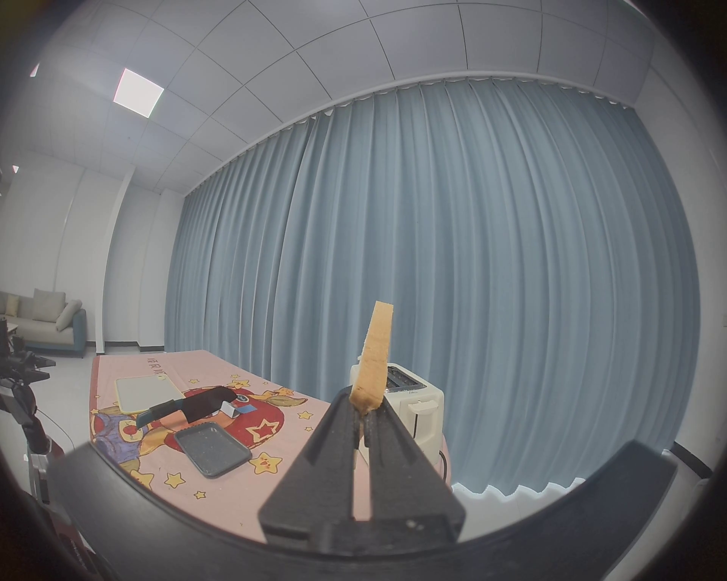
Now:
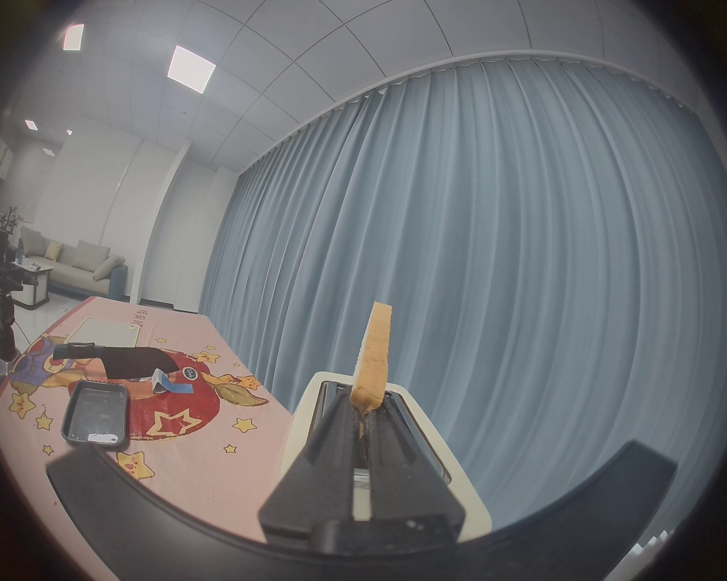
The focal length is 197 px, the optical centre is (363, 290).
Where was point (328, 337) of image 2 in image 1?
[315, 346]
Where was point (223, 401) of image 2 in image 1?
[280, 407]
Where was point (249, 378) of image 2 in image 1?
[282, 389]
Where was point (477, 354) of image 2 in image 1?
[432, 338]
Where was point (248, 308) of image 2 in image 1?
[226, 333]
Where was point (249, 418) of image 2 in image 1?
[304, 411]
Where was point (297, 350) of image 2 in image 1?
[288, 362]
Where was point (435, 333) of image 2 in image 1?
[400, 328]
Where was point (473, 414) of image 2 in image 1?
[439, 379]
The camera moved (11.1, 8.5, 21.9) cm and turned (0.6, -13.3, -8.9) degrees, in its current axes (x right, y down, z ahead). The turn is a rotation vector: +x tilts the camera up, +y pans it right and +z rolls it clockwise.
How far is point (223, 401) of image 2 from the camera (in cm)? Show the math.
Same point in image 1: (280, 407)
Lens distortion: too large to triangulate
Depth by eye ≈ 30.6 cm
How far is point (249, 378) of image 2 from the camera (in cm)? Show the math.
Same point in image 1: (282, 389)
Lens distortion: too large to triangulate
Depth by eye ≈ 43.5 cm
